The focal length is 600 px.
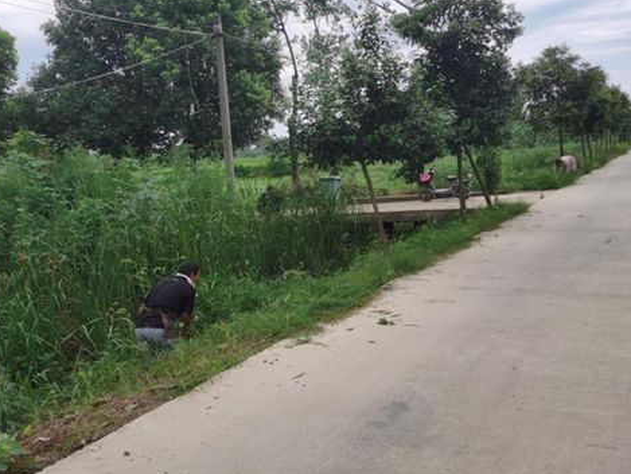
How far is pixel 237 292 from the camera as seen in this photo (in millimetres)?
6727

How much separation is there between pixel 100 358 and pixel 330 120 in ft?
15.1

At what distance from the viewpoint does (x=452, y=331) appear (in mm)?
5069

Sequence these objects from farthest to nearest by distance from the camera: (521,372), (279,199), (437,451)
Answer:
1. (279,199)
2. (521,372)
3. (437,451)

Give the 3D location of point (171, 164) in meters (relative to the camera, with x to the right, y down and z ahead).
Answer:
(-2.38, -1.18, 9.90)

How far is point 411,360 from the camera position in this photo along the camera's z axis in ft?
14.5

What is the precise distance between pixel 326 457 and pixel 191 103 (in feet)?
65.5

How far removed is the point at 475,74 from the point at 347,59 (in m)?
4.16

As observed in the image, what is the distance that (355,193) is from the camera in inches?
406

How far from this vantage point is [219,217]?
814 cm

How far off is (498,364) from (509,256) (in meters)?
4.51

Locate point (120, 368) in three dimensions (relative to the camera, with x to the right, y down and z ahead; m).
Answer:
(-1.56, 1.05, 4.72)

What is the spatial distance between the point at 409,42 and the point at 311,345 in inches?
340

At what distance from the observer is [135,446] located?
3195 millimetres

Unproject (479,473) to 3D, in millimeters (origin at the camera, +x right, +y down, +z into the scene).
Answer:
(760, 1094, 2768)

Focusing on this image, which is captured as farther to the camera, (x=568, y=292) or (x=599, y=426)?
(x=568, y=292)

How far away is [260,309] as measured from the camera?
627cm

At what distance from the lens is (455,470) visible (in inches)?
110

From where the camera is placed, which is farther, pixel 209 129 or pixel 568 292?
pixel 209 129

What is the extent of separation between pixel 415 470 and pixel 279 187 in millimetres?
7070

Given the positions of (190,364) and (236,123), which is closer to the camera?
(190,364)

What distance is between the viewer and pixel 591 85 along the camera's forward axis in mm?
22627

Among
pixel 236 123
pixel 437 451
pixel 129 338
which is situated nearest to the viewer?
pixel 437 451
